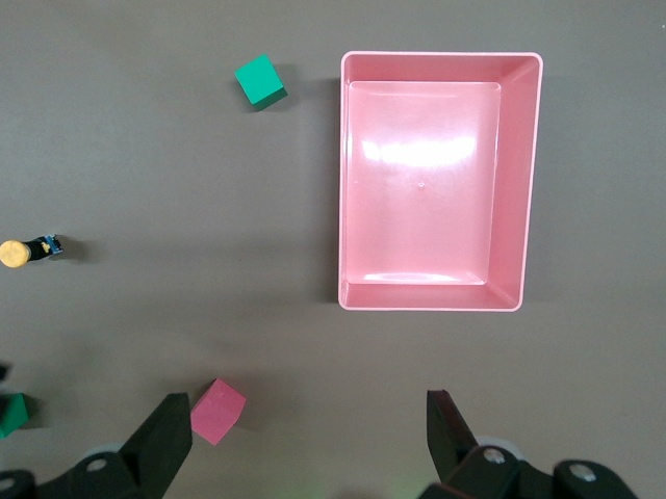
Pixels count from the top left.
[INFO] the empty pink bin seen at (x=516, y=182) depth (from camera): 53.3 centimeters
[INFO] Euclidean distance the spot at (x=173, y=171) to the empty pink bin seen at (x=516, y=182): 49.1 centimeters
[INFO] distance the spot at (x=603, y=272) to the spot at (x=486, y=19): 41.6 centimeters
